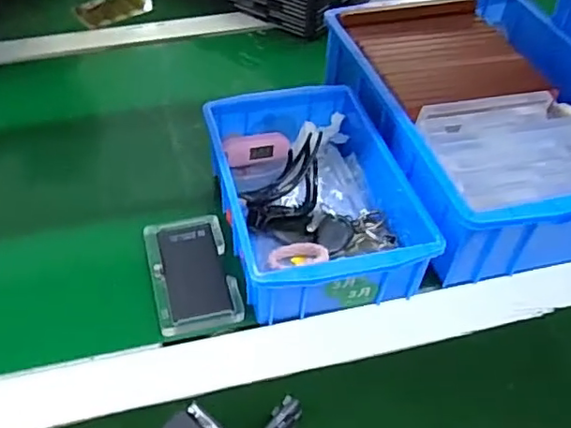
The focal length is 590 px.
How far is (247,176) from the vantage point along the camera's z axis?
1.736ft

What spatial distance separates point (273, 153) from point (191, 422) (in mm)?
266

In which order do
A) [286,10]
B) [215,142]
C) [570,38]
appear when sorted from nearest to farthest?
1. [215,142]
2. [570,38]
3. [286,10]

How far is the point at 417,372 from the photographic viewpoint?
417 mm

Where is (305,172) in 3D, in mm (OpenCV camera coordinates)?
(15, -34, 494)

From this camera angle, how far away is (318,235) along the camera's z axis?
46.0 centimetres

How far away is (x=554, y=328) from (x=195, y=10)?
0.573 metres

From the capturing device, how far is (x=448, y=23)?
580mm

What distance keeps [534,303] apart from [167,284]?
271mm

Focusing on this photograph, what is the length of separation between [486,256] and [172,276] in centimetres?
23.0

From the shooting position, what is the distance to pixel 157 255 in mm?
456

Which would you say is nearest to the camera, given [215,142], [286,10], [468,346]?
[468,346]

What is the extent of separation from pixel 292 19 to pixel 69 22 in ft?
0.912

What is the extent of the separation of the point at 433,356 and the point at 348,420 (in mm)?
82

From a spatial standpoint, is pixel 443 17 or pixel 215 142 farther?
pixel 443 17

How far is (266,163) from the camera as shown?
0.535 m

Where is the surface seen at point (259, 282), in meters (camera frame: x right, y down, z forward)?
(-0.018, 0.044, 0.379)

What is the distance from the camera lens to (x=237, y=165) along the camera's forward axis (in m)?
0.529

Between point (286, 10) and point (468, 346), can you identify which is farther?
point (286, 10)

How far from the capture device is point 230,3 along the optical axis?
750 mm

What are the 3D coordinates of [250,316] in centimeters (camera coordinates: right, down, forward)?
(-2.6, 7.4, 43.0)

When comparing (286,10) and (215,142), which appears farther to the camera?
(286,10)

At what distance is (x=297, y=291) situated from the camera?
0.407 metres
